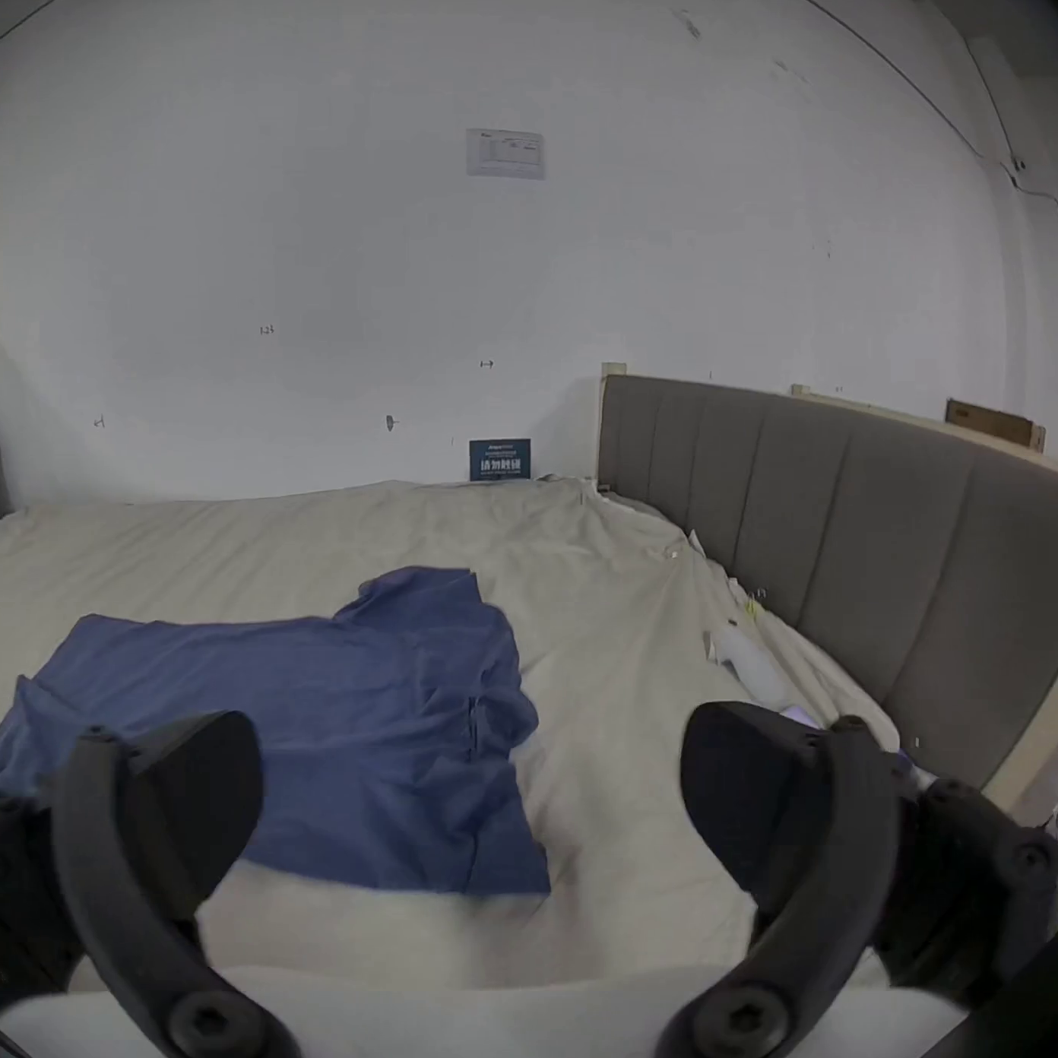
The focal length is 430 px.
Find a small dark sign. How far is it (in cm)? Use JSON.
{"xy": [489, 457], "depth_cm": 123.2}
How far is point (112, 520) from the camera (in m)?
0.892
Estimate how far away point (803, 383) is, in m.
1.279
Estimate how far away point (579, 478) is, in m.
1.265
